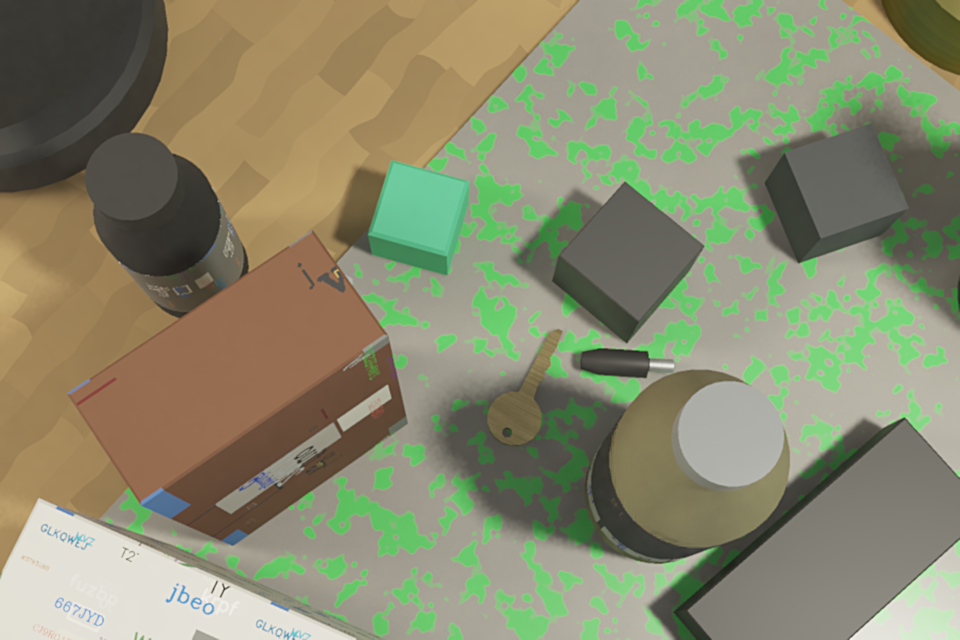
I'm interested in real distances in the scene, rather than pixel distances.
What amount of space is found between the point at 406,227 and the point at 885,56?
0.720 ft

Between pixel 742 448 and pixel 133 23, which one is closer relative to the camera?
pixel 742 448

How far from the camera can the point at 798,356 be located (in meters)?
0.562

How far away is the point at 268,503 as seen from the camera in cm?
50.9

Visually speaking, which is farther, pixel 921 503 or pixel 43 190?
pixel 43 190

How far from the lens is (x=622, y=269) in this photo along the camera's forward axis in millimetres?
529

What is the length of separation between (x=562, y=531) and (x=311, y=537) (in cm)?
9.7

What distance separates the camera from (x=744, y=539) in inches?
21.49

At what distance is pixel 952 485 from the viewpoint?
52.3cm

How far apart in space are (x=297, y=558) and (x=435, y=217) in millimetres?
142

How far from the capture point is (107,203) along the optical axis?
0.454 metres

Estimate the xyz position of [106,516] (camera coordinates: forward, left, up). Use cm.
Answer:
(54.4, 14.5, -7.6)

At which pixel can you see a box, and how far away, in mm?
(249,396), 390 mm

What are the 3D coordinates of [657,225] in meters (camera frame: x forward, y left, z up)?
(0.533, -0.067, 0.036)

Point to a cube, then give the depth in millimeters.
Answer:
(835, 193), 540 millimeters

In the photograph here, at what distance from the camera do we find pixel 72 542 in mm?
364

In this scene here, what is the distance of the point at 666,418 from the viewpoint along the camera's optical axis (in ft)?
1.385

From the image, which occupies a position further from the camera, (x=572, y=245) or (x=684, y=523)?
(x=572, y=245)

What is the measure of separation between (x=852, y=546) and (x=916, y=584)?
0.045 m
